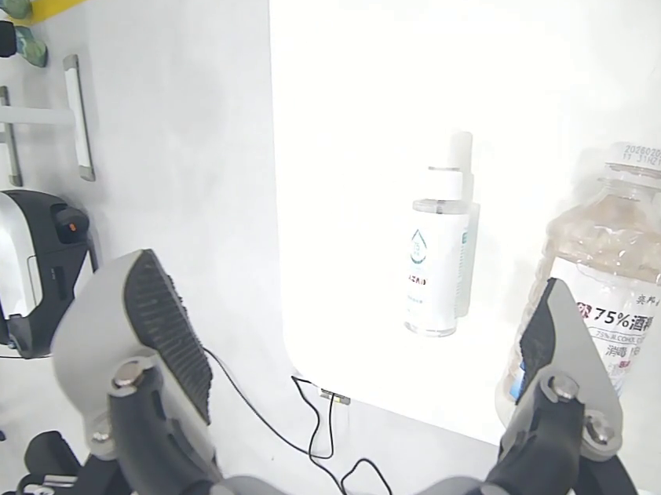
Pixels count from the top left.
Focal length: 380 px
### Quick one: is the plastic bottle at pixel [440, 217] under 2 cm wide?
no

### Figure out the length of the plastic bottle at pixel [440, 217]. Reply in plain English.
About 13.0 cm.

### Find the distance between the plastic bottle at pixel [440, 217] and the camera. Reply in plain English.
It's roughly 24.6 cm from the lens.

